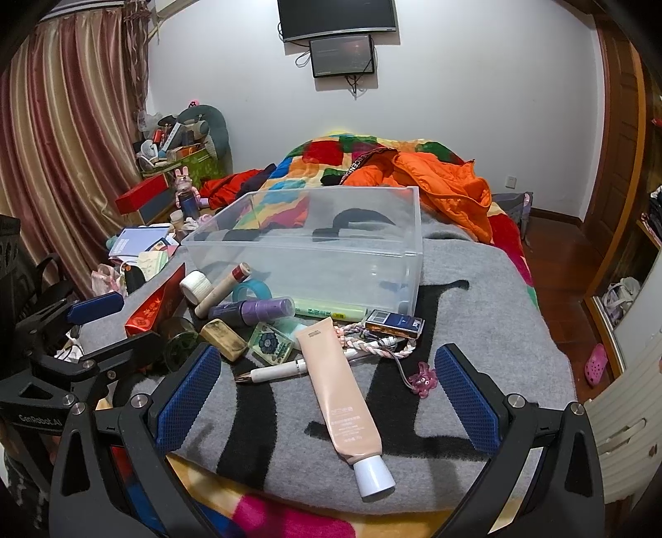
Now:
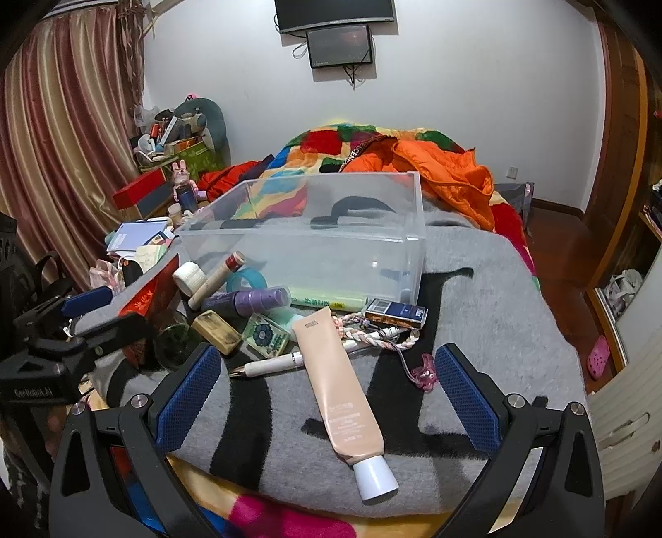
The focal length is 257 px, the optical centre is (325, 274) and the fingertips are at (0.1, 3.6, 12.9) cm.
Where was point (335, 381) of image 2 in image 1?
[336, 386]
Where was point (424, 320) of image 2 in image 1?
[421, 330]
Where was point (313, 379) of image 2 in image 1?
[315, 384]
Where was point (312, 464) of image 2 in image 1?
[314, 463]
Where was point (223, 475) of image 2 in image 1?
[228, 475]
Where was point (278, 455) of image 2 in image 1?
[282, 455]
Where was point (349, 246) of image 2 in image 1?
[350, 259]
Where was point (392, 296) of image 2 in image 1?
[391, 307]
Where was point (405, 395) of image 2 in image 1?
[401, 401]
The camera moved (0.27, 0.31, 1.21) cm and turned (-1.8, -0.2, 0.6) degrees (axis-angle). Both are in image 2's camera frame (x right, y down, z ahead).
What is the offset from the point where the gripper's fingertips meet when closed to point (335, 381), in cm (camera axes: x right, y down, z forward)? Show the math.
Same point in image 1: (336, 386)
Lens distortion: small
Without the rotation = (336, 386) rotated by (1.8, 0.2, -0.6) degrees = (338, 376)
Shift in y = 376 − 381 = -5 px, too small to triangulate
Depth by eye ≈ 15.6 cm
Right of the camera ≈ 0.6 cm
Down from the camera ≈ 6.9 cm
From the fingertips = (right, down, depth) − fingertips = (0.6, 6.9, 15.6) − (0.1, 3.6, 12.9) = (0.5, 3.3, 2.7) cm
Would the fingertips close on that exact spot? no
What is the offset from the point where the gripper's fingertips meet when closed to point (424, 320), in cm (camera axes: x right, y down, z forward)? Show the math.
Same point in image 1: (421, 330)
Lens distortion: small
Without the rotation = (421, 330) rotated by (1.8, 0.2, -0.6) degrees = (422, 321)
Shift in x = 422 − 424 = -2 px, too small to triangulate
Depth by eye ≈ 18.6 cm
Right of the camera ≈ 7.7 cm
Down from the camera ≈ 3.6 cm
From the fingertips = (right, down, depth) − fingertips = (7.7, 3.6, 18.6) − (0.1, 3.6, 12.9) = (7.6, 0.0, 5.7) cm
Would the fingertips close on that exact spot? no
